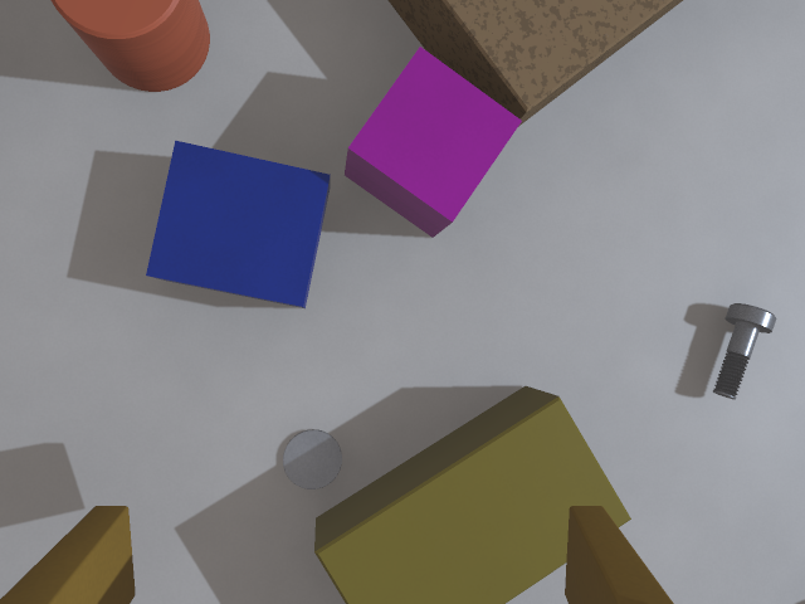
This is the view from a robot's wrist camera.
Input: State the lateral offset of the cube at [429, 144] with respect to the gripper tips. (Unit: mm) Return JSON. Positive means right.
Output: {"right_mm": 19}
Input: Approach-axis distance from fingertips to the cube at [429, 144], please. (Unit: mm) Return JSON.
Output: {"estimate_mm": 80}
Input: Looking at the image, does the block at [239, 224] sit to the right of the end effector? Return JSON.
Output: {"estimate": false}
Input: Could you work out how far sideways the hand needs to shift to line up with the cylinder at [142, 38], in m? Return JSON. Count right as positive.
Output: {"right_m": -0.059}
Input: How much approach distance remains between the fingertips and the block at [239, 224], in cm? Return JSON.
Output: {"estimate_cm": 8.3}
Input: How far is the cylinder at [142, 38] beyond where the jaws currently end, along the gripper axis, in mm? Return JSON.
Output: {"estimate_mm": 73}
